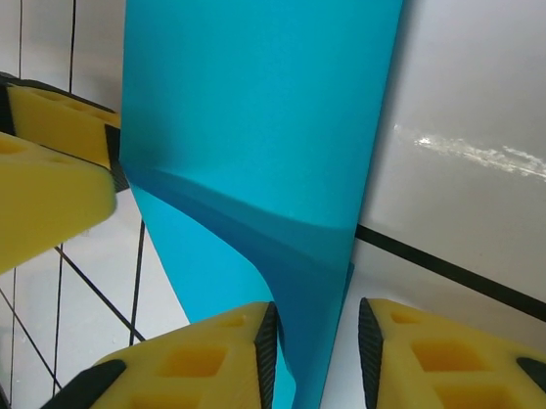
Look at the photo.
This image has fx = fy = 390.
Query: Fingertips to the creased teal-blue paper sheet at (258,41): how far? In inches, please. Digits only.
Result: 3.1
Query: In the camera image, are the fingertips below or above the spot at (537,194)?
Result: below
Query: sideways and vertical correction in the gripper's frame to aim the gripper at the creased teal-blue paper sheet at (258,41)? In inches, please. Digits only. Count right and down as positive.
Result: [-0.7, -2.3]
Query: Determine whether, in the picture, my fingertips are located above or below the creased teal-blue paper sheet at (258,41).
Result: below
